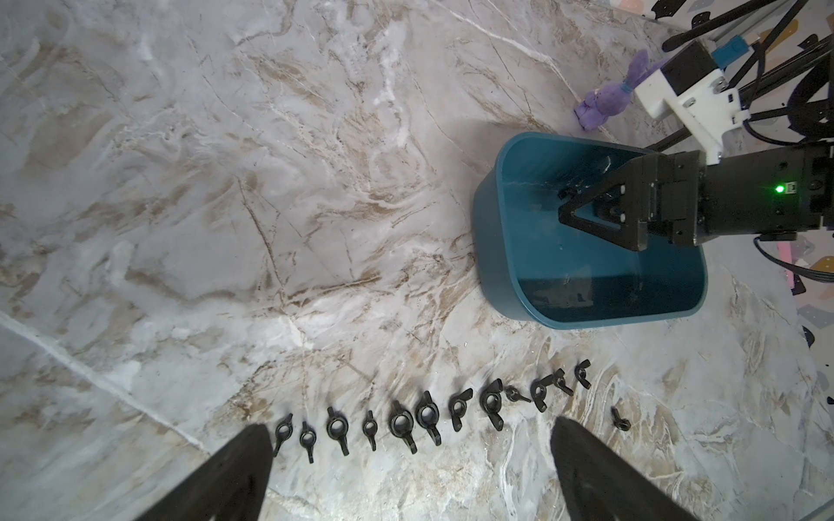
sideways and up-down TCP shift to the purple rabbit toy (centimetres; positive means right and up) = +22, +10
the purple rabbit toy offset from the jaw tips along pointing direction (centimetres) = 32
